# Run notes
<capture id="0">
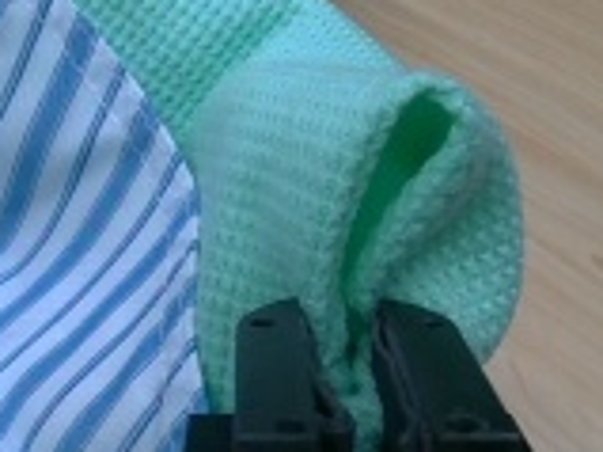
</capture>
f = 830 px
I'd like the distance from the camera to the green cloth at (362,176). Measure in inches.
3.9
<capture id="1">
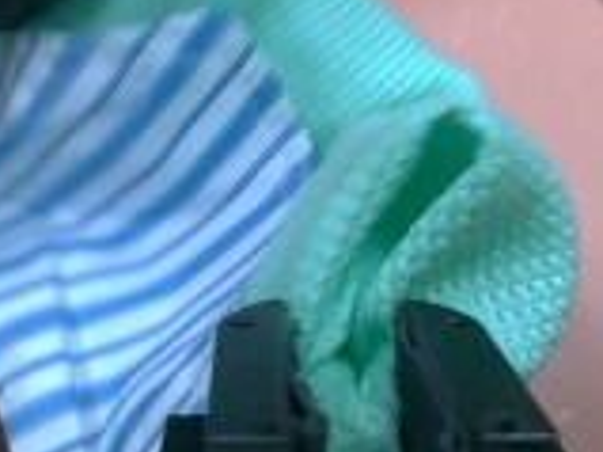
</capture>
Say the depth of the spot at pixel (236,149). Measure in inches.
6.2
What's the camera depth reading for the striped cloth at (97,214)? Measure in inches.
6.3
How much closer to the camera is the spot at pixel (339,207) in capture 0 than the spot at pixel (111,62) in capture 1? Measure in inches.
2.2
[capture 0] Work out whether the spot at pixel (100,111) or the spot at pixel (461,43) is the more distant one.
spot at pixel (461,43)
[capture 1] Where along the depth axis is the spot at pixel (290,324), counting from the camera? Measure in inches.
4.0
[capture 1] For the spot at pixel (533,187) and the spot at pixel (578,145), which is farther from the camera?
spot at pixel (578,145)
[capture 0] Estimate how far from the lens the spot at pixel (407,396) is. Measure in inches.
3.3
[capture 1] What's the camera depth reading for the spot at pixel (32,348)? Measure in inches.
5.6
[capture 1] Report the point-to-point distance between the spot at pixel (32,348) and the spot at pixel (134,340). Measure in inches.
0.7
